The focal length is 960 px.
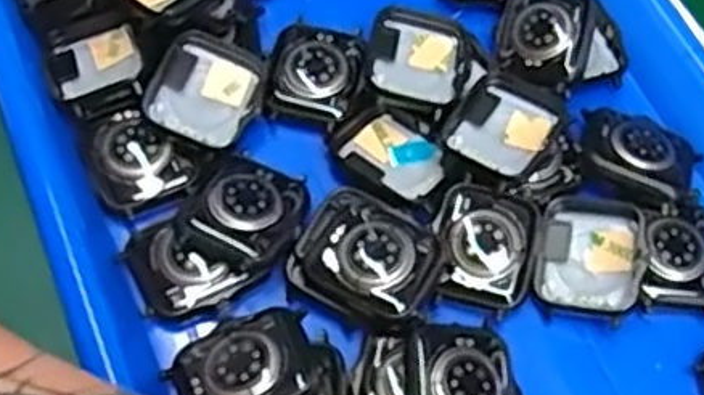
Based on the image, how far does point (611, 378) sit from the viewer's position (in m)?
0.332

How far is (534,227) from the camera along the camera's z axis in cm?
33.7

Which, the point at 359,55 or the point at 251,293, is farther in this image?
the point at 359,55

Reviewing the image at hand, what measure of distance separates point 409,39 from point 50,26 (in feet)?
0.446

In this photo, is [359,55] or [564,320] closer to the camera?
[564,320]

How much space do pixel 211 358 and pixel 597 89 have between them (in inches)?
7.21

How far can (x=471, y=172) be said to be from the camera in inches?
13.56

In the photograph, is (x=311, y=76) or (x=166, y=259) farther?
(x=311, y=76)

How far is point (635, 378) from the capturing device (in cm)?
33.1

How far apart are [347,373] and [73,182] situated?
0.120m

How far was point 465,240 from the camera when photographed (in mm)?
333

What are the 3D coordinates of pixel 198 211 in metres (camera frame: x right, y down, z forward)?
(-0.052, 0.005, 0.332)

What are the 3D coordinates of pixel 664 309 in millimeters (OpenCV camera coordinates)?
(111, 40, 336)

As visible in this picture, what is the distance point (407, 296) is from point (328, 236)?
0.113 ft

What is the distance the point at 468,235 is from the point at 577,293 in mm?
44

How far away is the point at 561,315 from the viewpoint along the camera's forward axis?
335 millimetres

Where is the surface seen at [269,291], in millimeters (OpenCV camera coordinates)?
(-28, 32, 335)

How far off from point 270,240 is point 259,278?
15 mm

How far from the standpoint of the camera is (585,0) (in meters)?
0.374

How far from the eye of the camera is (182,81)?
1.183 feet

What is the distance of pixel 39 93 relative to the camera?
1.186ft
